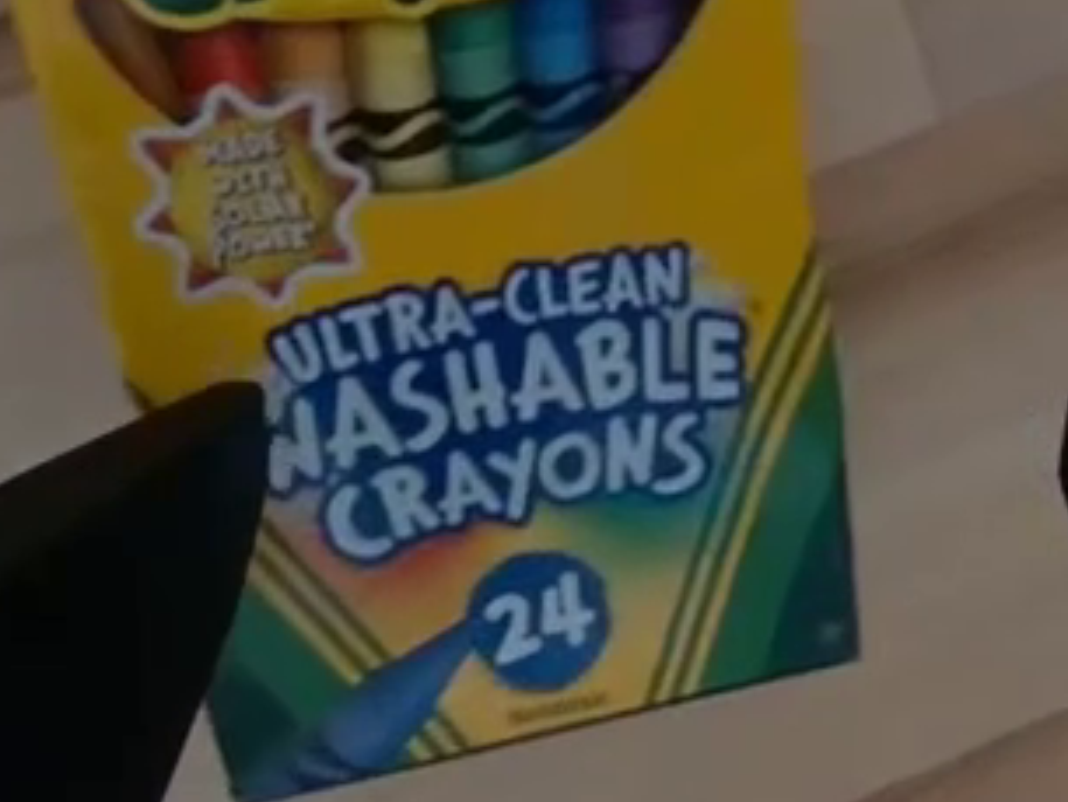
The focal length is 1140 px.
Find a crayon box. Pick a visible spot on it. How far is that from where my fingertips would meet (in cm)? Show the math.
Where the fingertips would meet: pixel (685, 446), depth ≈ 11.0 cm
Crayon box: pixel (449, 236), depth ≈ 10.4 cm
Forward = object depth - fingertip depth = 10.4 - 11.0 = -0.6 cm
Right of the fingertips ≈ -2.2 cm
Down from the fingertips ≈ -2.0 cm
Distance = √(forward² + right² + down²) = √((-0.6)² + (-2.2)² + (-2.0)²) = 3.0 cm
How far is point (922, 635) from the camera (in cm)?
15.8
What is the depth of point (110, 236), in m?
0.10
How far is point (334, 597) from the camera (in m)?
0.11
